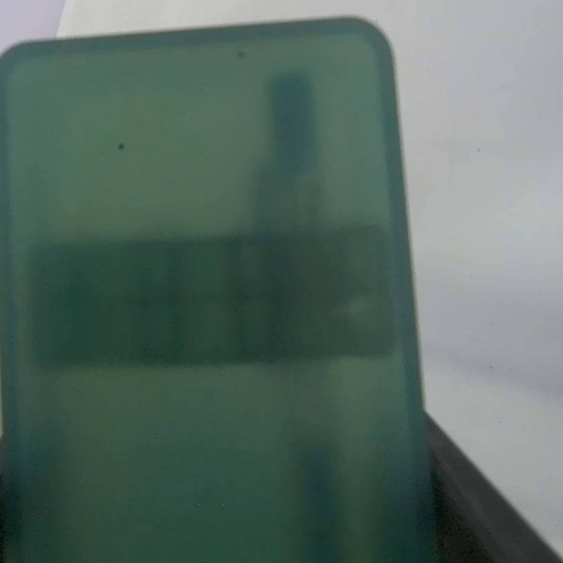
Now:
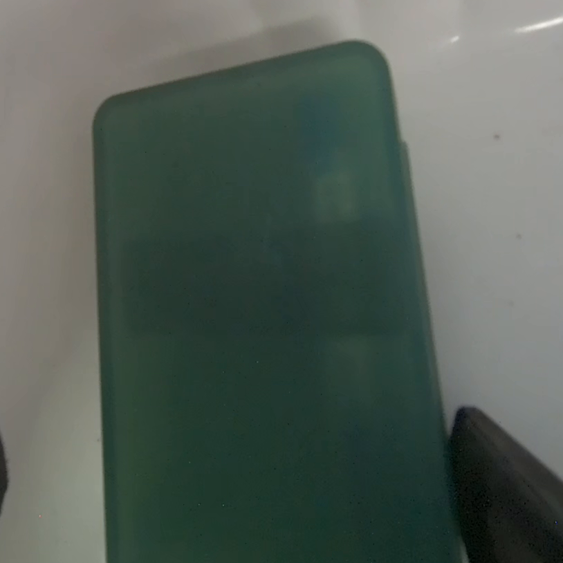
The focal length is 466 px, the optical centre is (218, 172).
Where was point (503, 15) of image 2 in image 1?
hidden
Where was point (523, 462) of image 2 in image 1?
on the gripper
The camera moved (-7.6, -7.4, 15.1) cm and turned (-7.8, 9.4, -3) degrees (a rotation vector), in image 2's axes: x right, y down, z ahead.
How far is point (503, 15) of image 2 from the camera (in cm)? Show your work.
Same point in image 1: hidden, so can't triangulate
Estimated depth ~ 9.6 cm
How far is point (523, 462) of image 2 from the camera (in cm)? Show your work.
Same point in image 1: it moves with the camera, so can't triangulate
Estimated depth ~ 7.5 cm
